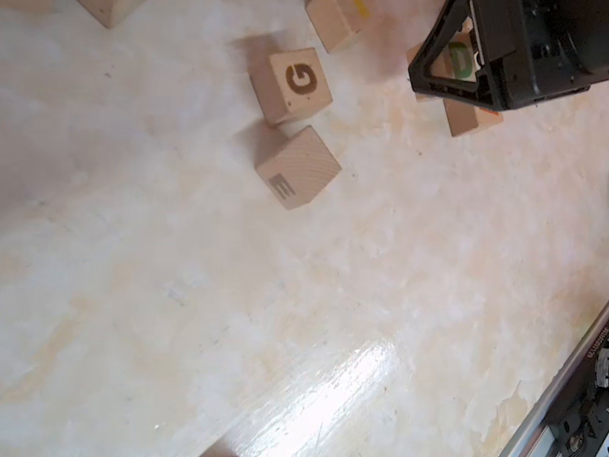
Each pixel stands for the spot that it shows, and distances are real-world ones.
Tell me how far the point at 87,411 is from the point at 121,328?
0.119 feet

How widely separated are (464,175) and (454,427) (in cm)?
17.9

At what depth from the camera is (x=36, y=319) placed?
22.9 centimetres

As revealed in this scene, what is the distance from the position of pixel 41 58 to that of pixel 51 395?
0.14m

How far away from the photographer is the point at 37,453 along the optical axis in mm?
223

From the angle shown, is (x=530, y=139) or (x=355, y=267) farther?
(x=530, y=139)

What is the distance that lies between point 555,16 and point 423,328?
199 mm

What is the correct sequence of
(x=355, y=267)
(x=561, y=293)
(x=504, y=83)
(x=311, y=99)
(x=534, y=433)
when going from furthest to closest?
(x=561, y=293)
(x=534, y=433)
(x=355, y=267)
(x=311, y=99)
(x=504, y=83)

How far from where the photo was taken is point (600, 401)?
367 millimetres

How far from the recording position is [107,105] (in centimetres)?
25.1

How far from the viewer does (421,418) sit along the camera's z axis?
30.3 centimetres

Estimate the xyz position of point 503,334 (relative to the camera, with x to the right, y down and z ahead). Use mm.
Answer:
(162, 80, 345)

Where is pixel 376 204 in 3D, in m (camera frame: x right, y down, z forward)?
(0.051, -0.015, 0.307)

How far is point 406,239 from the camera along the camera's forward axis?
0.31m

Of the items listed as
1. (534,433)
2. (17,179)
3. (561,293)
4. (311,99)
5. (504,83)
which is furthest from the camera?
(561,293)

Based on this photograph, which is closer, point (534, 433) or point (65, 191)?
point (65, 191)

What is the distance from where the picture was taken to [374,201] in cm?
30.7

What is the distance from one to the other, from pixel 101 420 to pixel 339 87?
21.5 cm

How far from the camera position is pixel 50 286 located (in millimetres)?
233

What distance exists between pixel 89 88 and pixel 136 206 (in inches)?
2.13

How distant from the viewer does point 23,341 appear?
226 mm

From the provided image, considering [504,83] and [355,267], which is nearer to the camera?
[504,83]

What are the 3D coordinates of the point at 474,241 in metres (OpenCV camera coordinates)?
(0.135, 0.009, 0.341)
